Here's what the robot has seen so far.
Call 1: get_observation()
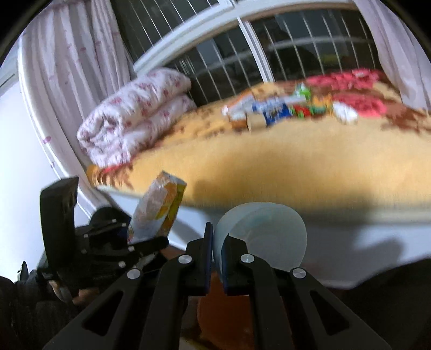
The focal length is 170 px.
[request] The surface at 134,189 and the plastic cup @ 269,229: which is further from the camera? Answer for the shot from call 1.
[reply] The surface at 134,189
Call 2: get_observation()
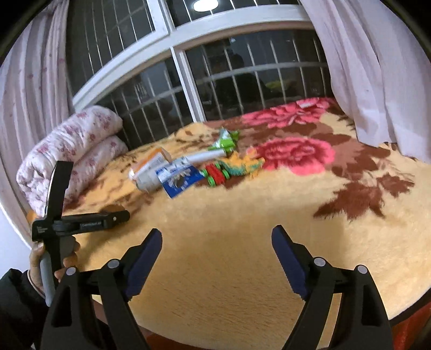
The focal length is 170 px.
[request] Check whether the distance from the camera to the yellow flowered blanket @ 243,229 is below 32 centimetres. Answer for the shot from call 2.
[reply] Yep
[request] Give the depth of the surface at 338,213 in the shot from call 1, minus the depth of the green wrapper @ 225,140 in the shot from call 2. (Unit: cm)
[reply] -24.0 centimetres
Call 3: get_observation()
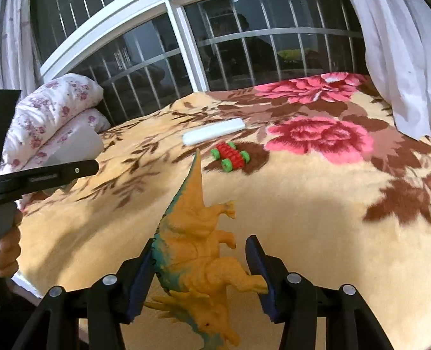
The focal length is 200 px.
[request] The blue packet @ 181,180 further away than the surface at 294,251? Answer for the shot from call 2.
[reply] Yep
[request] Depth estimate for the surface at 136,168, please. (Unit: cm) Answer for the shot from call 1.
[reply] 41.0 centimetres
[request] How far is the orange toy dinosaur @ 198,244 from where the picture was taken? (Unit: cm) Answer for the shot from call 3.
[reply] 9.1 centimetres
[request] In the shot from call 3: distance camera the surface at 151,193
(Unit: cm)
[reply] 28.3 centimetres
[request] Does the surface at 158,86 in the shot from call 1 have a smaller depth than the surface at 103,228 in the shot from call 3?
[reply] Nope
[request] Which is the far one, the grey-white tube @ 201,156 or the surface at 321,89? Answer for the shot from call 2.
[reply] The surface at 321,89
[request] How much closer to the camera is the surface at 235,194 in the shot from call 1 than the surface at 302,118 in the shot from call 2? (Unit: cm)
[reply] 25.3 centimetres
